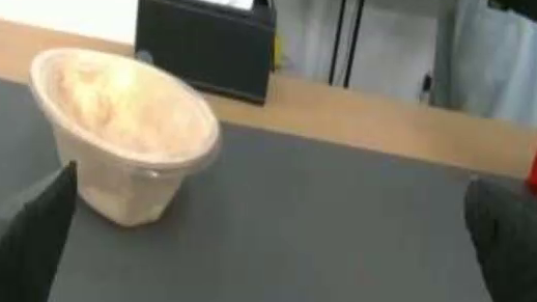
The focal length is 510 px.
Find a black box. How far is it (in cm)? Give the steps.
Location: (216, 47)
Opposite edges: (137, 24), (273, 58)
Apparent size = sqrt((273 - 137)^2 + (58 - 24)^2) = 140 px
Actual size: about 19.8 cm
Distance from the camera = focal length * actual size / apparent size = 510 * 19.8 / 140 = 72.1 cm
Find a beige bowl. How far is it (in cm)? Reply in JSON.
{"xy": [136, 130], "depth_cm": 49.7}
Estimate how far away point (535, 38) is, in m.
1.275
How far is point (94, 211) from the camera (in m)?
0.425
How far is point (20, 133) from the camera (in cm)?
50.2
